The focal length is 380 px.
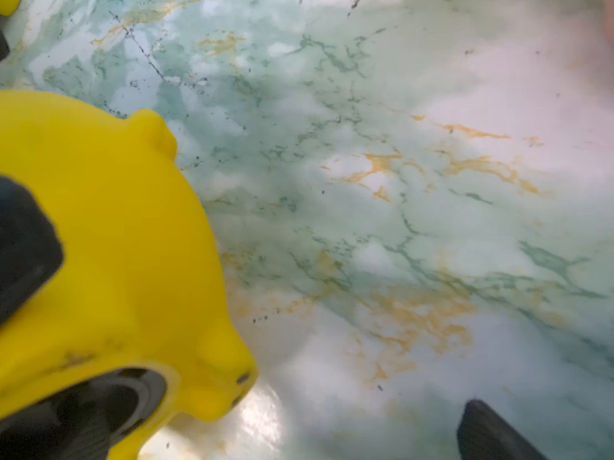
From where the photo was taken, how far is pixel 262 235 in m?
0.14

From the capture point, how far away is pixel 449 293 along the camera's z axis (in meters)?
0.12

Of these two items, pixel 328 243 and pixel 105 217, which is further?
pixel 328 243

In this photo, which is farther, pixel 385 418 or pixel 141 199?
pixel 385 418

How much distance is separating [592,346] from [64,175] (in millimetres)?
136

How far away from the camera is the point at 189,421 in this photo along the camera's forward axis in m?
0.14

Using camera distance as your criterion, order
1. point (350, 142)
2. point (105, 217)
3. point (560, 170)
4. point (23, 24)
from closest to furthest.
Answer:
point (105, 217) < point (560, 170) < point (350, 142) < point (23, 24)

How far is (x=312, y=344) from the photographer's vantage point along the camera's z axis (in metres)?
0.13

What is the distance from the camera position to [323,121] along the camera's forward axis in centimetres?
14.3

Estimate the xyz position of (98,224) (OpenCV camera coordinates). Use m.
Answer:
(-0.044, -0.001, 0.076)

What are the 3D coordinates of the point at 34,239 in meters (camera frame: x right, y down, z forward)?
(-0.040, 0.001, 0.052)

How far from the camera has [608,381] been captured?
0.11 metres

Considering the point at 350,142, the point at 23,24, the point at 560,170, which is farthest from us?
the point at 23,24

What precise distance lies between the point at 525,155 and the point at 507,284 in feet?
0.12

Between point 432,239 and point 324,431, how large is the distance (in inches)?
2.62

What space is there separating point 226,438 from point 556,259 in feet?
0.39

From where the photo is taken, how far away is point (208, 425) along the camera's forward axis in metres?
0.14

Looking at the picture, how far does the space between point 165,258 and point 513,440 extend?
3.19 inches

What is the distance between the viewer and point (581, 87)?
0.12 meters

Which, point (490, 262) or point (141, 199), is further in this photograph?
point (490, 262)

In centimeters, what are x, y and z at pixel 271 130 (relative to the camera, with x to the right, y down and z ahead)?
(-1.4, -3.7, 14.9)

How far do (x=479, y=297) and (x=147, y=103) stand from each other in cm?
15.5

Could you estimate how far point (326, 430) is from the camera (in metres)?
0.13
